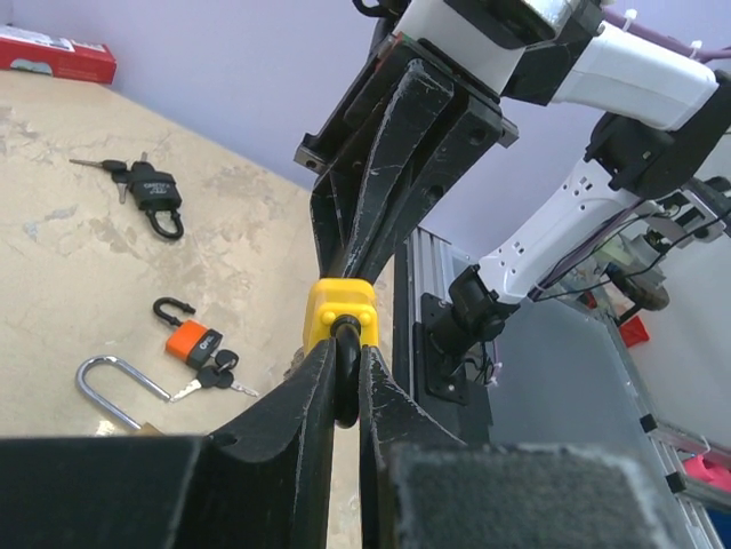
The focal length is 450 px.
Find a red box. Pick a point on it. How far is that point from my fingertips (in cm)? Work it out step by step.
Where the fingertips would meet: pixel (348, 351), depth ≈ 14.8 cm
Red box: pixel (26, 50), depth ≈ 60.0 cm
Forward = object depth − fingertip depth = 60.0 − 14.8 = 45.2 cm
Right of the fingertips ≈ -46.3 cm
Down from the fingertips ≈ -33.3 cm
Distance = √(forward² + right² + down²) = √(45.2² + (-46.3)² + (-33.3)²) = 72.8 cm
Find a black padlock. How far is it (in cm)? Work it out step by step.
Position in the image: (153, 189)
Edges: (139, 209), (176, 190)
Size in the image = √((176 − 139)² + (209 − 190)²) = 42 px
Real size ≈ 5.3 cm
Depth = focal length × real size / size in the image = 450 × 5.3 / 42 = 56.8 cm
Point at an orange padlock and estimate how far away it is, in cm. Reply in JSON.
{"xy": [194, 342], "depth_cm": 45.8}
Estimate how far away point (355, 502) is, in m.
0.457
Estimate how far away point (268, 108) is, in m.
0.750
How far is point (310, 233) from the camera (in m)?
0.716
